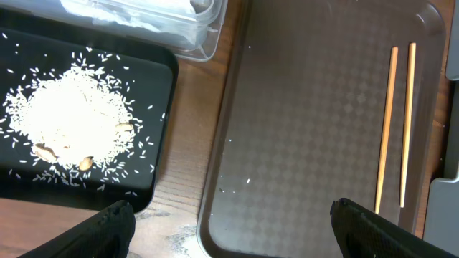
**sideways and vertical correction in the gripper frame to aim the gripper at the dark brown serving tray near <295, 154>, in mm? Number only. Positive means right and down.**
[87, 97]

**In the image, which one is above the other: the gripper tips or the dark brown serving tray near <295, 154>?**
the dark brown serving tray near <295, 154>

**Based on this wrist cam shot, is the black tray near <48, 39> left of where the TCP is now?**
yes

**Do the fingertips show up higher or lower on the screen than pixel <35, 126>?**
lower

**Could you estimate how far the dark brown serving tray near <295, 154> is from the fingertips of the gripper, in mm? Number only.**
237

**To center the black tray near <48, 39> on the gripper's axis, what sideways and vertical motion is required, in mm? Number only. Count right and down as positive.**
[-216, -48]

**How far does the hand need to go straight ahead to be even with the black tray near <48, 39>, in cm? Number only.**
21.9

